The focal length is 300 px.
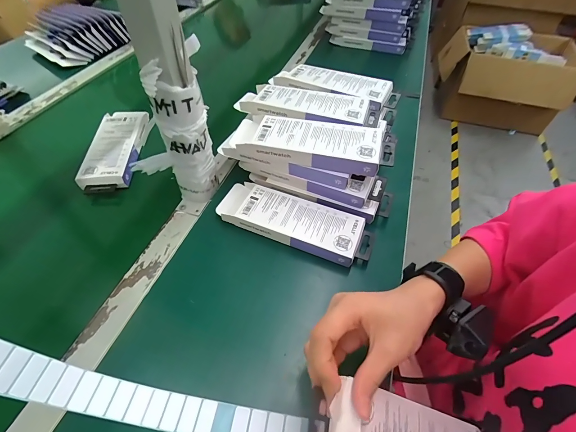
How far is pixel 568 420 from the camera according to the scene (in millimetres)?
197

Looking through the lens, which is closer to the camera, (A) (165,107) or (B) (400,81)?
(A) (165,107)

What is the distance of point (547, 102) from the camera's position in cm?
153.0

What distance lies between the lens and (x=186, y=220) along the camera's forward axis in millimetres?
440

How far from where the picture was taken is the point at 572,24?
5.653 ft

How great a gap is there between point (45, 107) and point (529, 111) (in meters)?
2.088

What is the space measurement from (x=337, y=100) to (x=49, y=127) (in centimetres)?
62.3

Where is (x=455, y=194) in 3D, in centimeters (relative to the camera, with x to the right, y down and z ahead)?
(84.6, -10.8, 149.3)

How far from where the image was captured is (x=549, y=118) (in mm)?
1612

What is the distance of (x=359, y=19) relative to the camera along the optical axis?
779mm

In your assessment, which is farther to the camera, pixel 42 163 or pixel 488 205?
pixel 488 205

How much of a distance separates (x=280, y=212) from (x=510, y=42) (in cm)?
174.2

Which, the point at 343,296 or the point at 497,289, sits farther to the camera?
the point at 497,289

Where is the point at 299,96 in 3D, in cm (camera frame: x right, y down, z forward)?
(1.8, -18.7, 46.3)

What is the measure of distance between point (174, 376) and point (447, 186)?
1.563 m

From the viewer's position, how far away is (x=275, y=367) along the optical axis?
32.1 centimetres

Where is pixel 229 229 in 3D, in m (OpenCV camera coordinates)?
(-0.087, 0.021, 0.441)

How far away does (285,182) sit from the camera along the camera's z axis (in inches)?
17.75

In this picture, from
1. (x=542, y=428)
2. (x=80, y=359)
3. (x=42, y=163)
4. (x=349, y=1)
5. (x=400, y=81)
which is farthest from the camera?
(x=400, y=81)

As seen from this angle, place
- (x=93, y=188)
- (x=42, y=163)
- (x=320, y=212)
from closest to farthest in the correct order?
(x=320, y=212), (x=93, y=188), (x=42, y=163)

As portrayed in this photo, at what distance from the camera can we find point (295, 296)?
371mm

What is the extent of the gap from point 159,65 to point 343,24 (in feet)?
2.259

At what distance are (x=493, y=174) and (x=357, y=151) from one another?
156.2 centimetres
